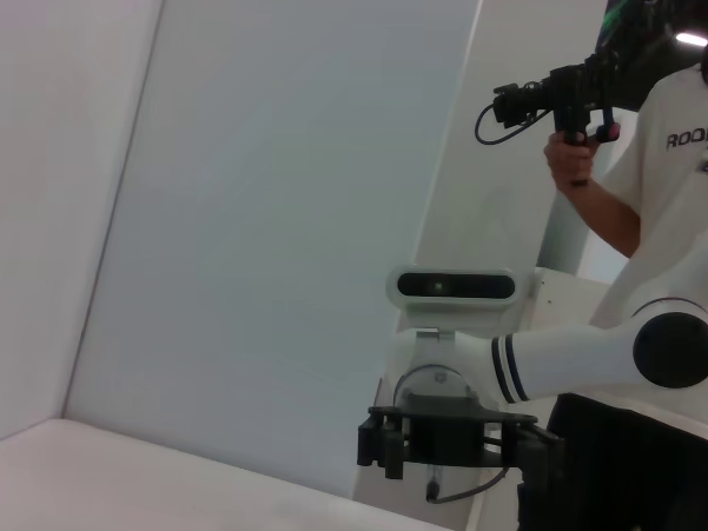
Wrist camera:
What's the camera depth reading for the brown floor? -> This photo doesn't show any brown floor.
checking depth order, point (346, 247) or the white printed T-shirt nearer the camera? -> Point (346, 247).
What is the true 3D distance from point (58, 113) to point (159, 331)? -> Approximately 301 mm.
